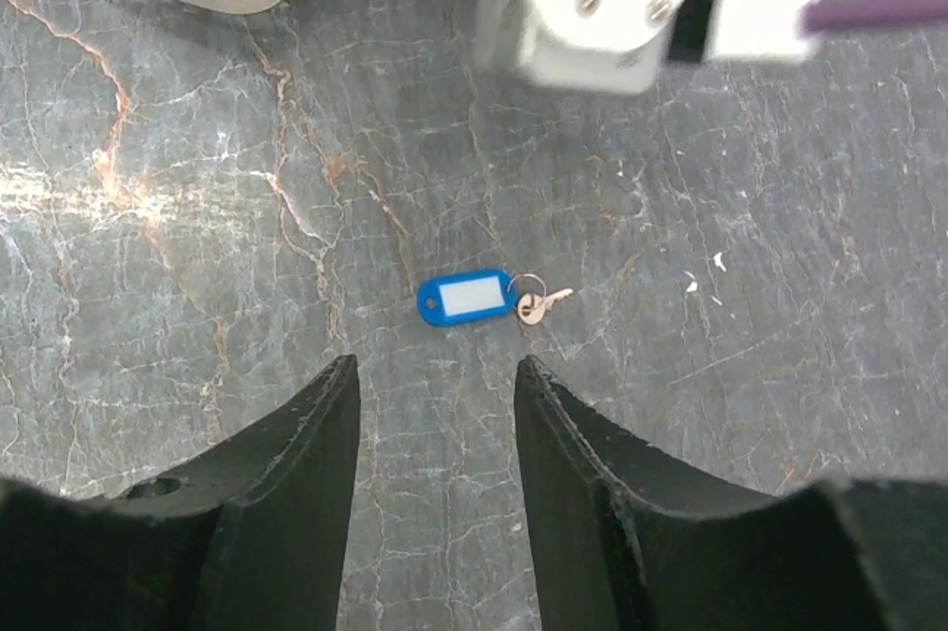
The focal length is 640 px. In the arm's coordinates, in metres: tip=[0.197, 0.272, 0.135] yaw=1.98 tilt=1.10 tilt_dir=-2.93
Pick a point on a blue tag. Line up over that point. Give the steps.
Blue tag: pixel (465, 297)
Where the gripper would land: (330, 383)
Gap right in the image: about 0.060 m
Gap up in the image: about 0.040 m
Image right, in the arm's axes = (cos(yaw), sin(yaw)) = (cos(1.98), sin(1.98)) = (-0.398, 0.917)
Image up, in the arm's axes = (-sin(yaw), cos(yaw)) = (-0.917, -0.398)
Move = gap right * image right + gap up * image up = 0.060 * (-0.398, 0.917) + 0.040 * (-0.917, -0.398) = (-0.061, 0.039) m
Target = tip + move = (0.197, 0.272) + (-0.061, 0.039) = (0.136, 0.311) m
Distance to move = sqrt((-0.061)^2 + 0.039^2) = 0.072 m
Lined up already (within 0.02 m)? 0.072 >= 0.02, so no
